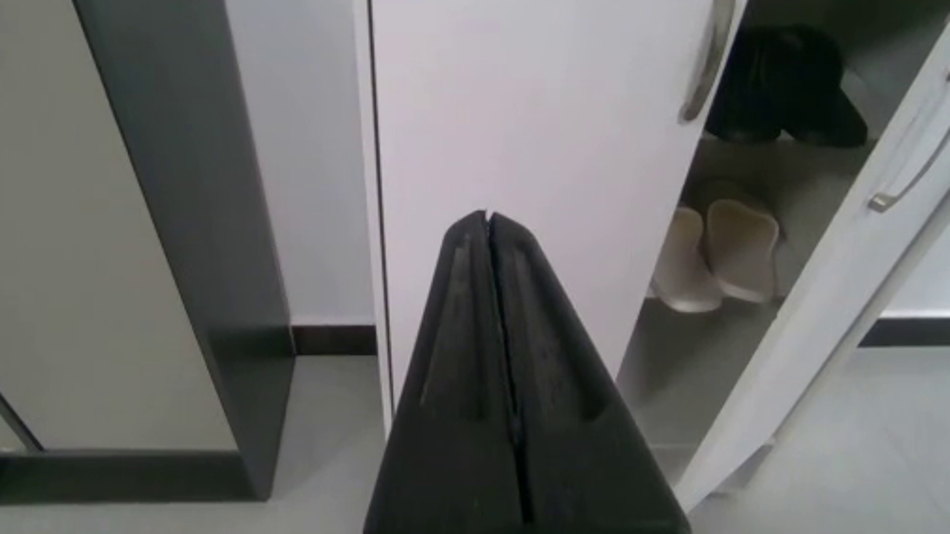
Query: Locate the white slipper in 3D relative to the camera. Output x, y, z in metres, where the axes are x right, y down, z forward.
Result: (0.363, -0.046, 0.753)
